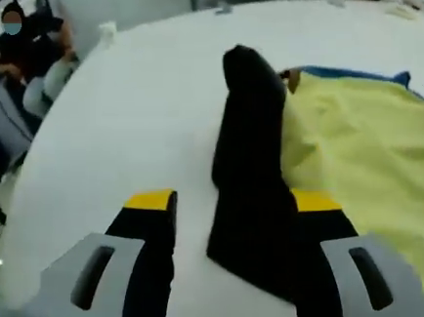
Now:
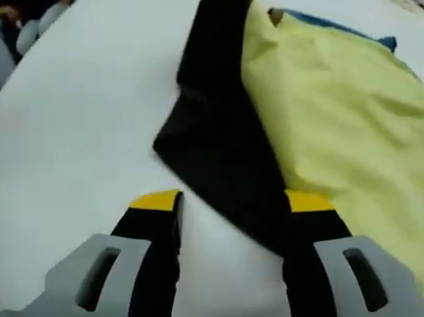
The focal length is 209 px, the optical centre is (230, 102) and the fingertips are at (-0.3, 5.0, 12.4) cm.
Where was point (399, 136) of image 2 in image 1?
out of view
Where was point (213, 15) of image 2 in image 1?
[242, 110]
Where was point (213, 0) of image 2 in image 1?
[240, 95]
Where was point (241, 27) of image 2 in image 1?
[278, 124]
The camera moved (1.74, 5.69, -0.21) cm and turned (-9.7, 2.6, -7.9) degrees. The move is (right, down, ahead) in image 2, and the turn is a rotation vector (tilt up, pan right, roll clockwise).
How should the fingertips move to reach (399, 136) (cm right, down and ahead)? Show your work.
In image 1: out of view, so can't triangulate
Depth ≈ 16.1 cm
Right of the camera ≈ 17.3 cm
Down from the camera ≈ 3.5 cm
Offset = (right, down, depth) − fingertips = (17.3, 3.5, 16.1) − (-0.3, 5.0, 12.4) = (17.6, -1.5, 3.7) cm
If I closed now, would that point be between the fingertips? no
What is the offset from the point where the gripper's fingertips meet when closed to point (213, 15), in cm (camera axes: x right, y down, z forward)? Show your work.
In image 1: (242, 110)
Lens distortion: too large to triangulate
Depth ≈ 15.4 cm
Right of the camera ≈ -1.4 cm
Down from the camera ≈ -6.9 cm
Offset = (right, down, depth) − fingertips = (-1.4, -6.9, 15.4) − (-0.3, 5.0, 12.4) = (-1.1, -11.9, 3.0) cm
If I closed now, would that point be between the fingertips? no
